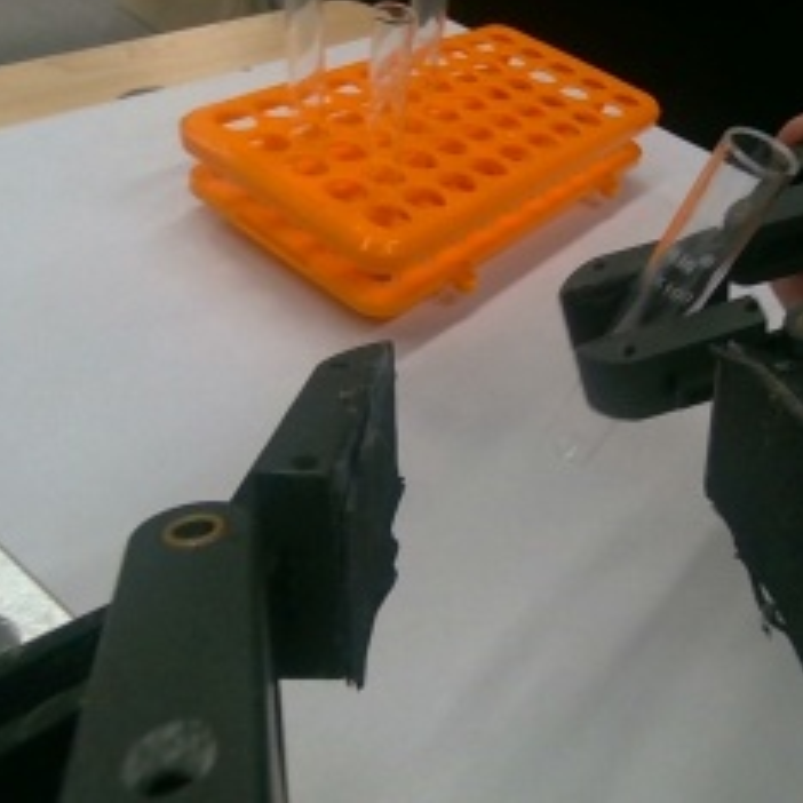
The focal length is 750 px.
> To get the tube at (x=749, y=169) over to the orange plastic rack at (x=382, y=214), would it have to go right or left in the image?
left
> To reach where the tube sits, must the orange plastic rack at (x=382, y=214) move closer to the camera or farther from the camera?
closer
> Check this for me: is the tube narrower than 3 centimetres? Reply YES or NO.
YES
